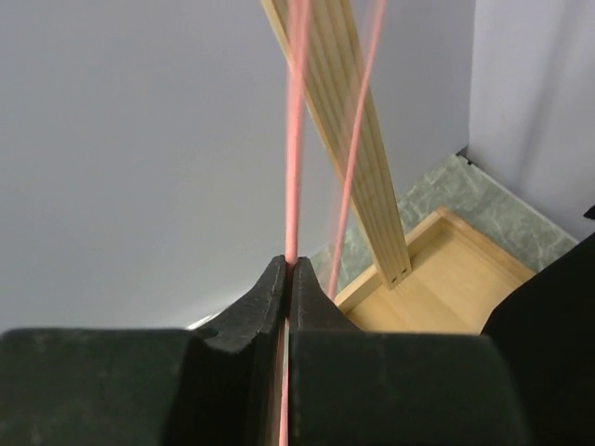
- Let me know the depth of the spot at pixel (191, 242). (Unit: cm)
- 50.6 centimeters.
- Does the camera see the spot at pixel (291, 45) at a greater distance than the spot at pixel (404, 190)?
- Nope.
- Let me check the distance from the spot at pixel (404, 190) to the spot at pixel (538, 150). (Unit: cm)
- 20.9 centimeters.
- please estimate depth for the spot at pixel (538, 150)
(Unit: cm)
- 51.3 centimeters.
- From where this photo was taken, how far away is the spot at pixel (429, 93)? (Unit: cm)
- 51.4 centimeters.
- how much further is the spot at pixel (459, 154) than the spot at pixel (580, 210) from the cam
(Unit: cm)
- 14.5 centimeters.
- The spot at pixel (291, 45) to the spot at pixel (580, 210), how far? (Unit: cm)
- 51.5 centimeters.
